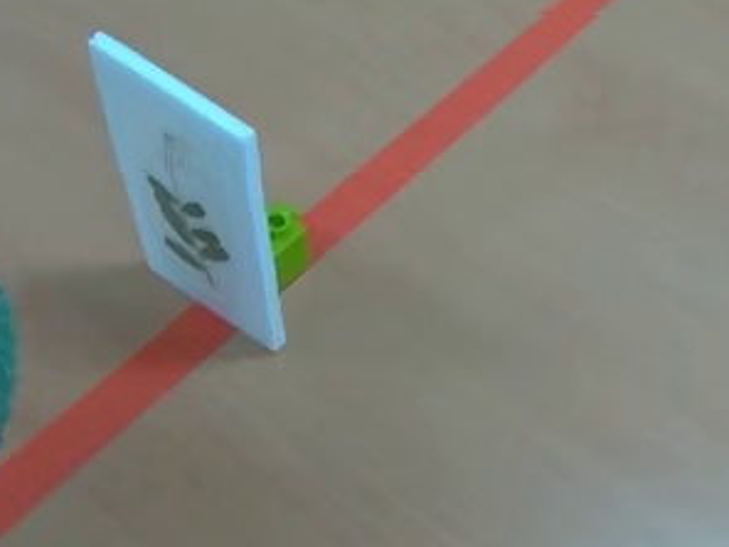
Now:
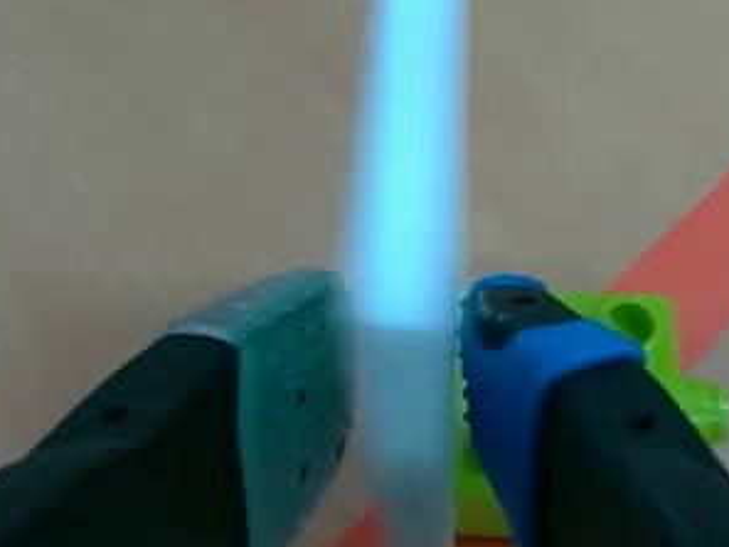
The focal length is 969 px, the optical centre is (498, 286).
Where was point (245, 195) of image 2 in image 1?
[110, 199]
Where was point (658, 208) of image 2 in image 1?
[314, 189]
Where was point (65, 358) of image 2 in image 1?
[25, 273]
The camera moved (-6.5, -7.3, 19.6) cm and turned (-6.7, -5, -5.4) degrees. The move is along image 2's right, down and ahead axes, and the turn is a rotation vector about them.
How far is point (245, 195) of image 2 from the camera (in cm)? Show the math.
Match in image 1: (110, 199)
Lens distortion: small
With the camera's turn undone = (110, 199) rotated by (6.7, 5, 5.4) degrees = (214, 55)
Parallax in y = 55 − 195 = -140 px
Pixels from centre = 55 − 286 = -231 px
Depth = (focal length × move down − pixels from centre × move ahead) ÷ parallax = (969 × (-7.3) − (-231) × 19.6) ÷ (-140) = (-7073.7 − (-4527.6)) ÷ (-140) = -2546.1 ÷ (-140) = 18.2 cm
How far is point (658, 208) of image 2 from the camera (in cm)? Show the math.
Match in image 1: (314, 189)
Lens distortion: small
With the camera's turn undone = (314, 189) rotated by (6.7, 5, 5.4) degrees = (413, 62)
Parallax in x = 413 − 658 = -245 px
Pixels from centre = 413 − 498 = -85 px
Depth = (focal length × move right − pixels from centre × move ahead) ÷ parallax = (969 × (-6.5) − (-85) × 19.6) ÷ (-245) = (-6298.5 − (-1666)) ÷ (-245) = -4632.5 ÷ (-245) = 18.9 cm
